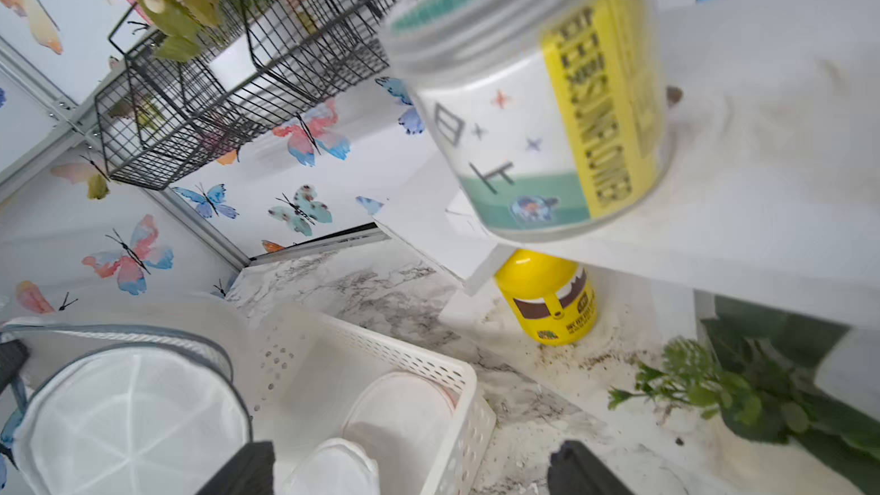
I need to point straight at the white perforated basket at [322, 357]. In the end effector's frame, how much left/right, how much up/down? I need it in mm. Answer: Left: 113 mm / down: 268 mm.
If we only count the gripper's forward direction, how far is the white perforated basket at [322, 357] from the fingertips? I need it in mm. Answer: Approx. 342 mm.
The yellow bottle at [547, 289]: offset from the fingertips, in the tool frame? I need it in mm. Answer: Right: 110 mm / down: 67 mm / forward: 187 mm.
